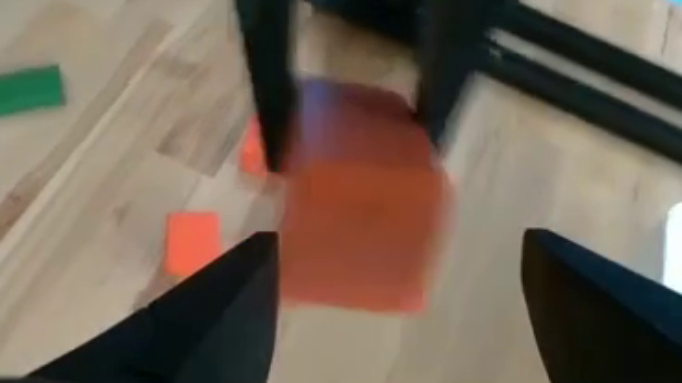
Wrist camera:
If the gripper slid straight sideways into the green block at (13, 93), which side of the green block at (13, 93), as the camera sees it, would take the hit, right or left?
1) left 2) right
Answer: 2) right
With pixel x growing to the right, is the x of the orange-red block at (364, 176) minus the x of the green block at (13, 93) negative or positive?
1) positive 2) negative
Answer: 1) positive
